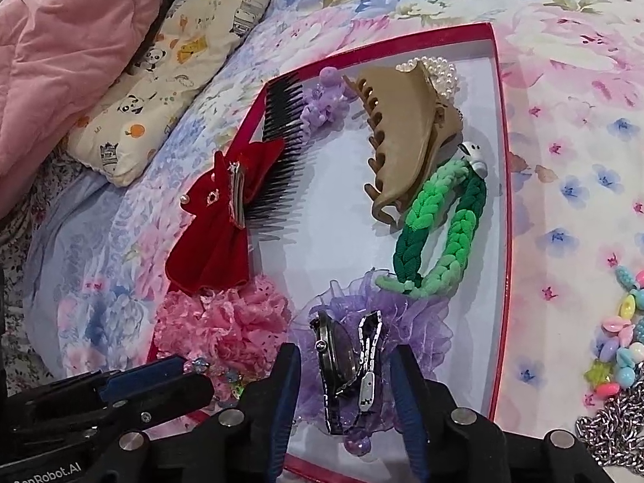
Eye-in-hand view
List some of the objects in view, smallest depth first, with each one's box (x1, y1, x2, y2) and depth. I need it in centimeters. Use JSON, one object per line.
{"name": "black metal hair clip", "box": [309, 310, 384, 435], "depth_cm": 12.6}
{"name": "purple scrunchie", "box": [288, 269, 452, 455], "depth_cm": 13.4}
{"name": "green braided hair tie", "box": [376, 143, 487, 299], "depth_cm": 16.0}
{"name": "brown claw clip", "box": [346, 62, 463, 225], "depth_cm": 16.7}
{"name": "pink lace scrunchie", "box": [154, 274, 291, 403], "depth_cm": 17.0}
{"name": "red velvet bow", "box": [166, 139, 285, 294], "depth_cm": 18.8}
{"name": "white pearl hair tie", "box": [395, 56, 458, 101], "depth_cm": 20.2}
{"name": "purple scrunchie", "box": [300, 67, 354, 135], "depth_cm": 23.4}
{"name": "black comb", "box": [245, 74, 306, 230], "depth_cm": 25.0}

